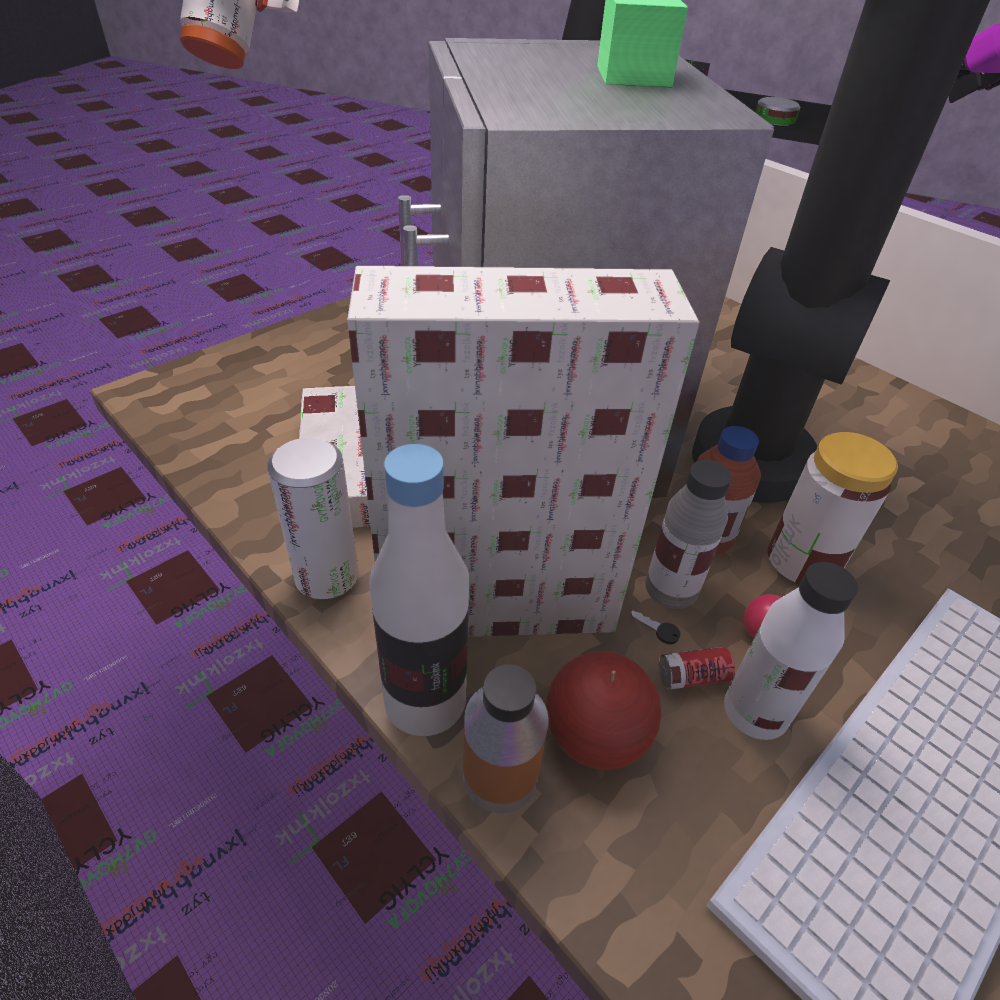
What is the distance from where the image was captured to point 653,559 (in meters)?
0.59

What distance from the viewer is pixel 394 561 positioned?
15.64 inches

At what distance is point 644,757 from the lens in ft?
1.65

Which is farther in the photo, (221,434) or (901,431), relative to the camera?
(901,431)

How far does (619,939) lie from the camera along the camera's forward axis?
41.9 centimetres

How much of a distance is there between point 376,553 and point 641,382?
0.21m

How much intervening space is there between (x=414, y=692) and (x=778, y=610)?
0.787 feet

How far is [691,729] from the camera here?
1.701 feet

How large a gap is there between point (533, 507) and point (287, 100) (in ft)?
12.42

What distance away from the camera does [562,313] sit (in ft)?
1.24

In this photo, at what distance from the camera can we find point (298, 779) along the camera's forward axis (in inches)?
43.28

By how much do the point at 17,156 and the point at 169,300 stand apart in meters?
1.43

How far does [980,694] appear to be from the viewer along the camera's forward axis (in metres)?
0.53

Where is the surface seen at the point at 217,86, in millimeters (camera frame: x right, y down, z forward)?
(-1437, -2103, 3626)

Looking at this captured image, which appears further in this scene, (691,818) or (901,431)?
(901,431)

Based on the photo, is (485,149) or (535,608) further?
(535,608)

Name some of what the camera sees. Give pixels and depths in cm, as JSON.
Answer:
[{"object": "bottle", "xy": [689, 536], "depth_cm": 53.8}, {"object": "jar", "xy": [218, 30], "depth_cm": 76.2}]

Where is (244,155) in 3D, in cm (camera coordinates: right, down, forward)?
(-106.1, -143.1, 296.1)
